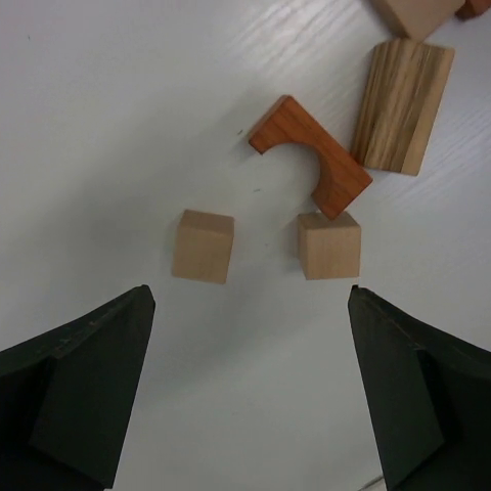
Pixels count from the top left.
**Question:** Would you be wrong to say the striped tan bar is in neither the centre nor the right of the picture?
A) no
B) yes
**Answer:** B)

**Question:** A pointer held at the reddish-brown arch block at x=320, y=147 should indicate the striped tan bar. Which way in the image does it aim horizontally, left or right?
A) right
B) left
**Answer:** A)

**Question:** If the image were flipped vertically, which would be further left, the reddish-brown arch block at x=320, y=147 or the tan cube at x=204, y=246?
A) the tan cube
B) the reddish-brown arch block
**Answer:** A)

